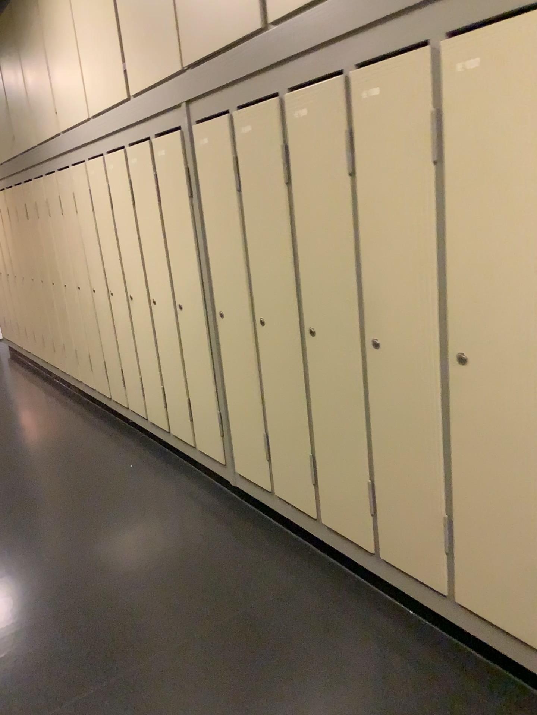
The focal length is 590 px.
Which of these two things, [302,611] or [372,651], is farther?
[302,611]

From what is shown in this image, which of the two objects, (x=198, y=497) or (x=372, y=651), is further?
(x=198, y=497)

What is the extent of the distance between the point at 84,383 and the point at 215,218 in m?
2.70

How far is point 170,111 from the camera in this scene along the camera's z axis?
104 inches

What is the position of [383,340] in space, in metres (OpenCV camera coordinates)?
(0.36, -0.03, 1.83)

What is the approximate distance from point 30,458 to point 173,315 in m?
1.44

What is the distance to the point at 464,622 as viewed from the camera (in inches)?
72.1

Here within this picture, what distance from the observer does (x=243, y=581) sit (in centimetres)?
229

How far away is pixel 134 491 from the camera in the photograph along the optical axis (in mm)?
3117

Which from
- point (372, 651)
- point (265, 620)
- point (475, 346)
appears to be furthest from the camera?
point (265, 620)

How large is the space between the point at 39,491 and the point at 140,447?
66 cm

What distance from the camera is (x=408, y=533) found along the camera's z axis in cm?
193

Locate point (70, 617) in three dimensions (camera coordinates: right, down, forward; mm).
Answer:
(-724, 984, 2178)

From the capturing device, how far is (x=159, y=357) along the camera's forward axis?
3324 millimetres

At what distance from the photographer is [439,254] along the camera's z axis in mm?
1583

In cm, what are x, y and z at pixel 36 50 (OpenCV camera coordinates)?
(-147, -191, 379)

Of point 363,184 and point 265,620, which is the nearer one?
point 363,184

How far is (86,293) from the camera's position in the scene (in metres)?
4.16

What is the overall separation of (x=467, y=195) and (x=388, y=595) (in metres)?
1.40

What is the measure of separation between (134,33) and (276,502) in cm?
223

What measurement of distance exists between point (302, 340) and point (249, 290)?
0.36m

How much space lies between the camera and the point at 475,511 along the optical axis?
1670 millimetres

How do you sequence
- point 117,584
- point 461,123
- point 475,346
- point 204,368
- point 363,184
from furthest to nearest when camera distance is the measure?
point 204,368, point 117,584, point 363,184, point 475,346, point 461,123
